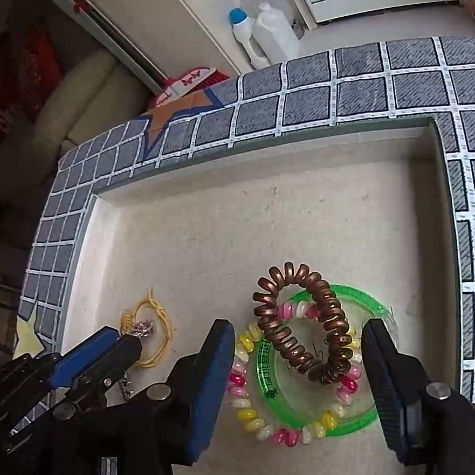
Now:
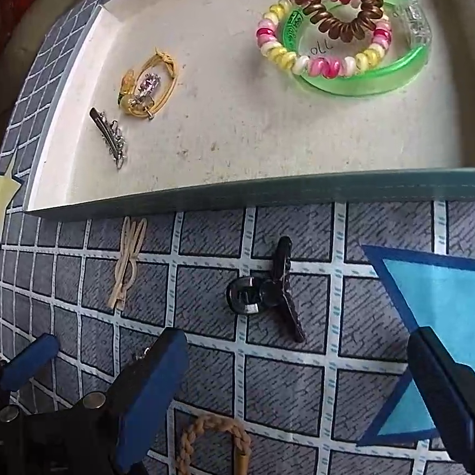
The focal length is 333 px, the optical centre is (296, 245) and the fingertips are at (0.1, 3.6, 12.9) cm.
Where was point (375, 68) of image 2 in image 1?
[334, 428]
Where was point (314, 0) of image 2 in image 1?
[283, 332]
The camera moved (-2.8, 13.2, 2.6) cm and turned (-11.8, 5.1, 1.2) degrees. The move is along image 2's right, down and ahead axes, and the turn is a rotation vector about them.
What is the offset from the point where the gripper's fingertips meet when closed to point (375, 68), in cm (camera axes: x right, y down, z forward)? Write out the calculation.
In image 1: (334, 428)
Lens distortion: too large to triangulate
Depth ≈ 12.7 cm
Right of the camera ≈ 3.4 cm
Down from the camera ≈ -7.7 cm
From the fingertips = (right, down, depth) - fingertips = (3.4, -7.7, 12.7) - (0.1, 3.6, 12.9) = (3.3, -11.3, -0.2) cm
Would closing now pinch that exact spot? no
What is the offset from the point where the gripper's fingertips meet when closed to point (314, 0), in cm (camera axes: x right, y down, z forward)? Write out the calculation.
In image 1: (283, 332)
Lens distortion: too large to triangulate
Depth ≈ 13.0 cm
Right of the camera ≈ 0.9 cm
Down from the camera ≈ -11.9 cm
From the fingertips = (right, down, depth) - fingertips = (0.9, -11.9, 13.0) - (0.1, 3.6, 12.9) = (0.8, -15.5, 0.1) cm
Would closing now pinch that exact spot? no
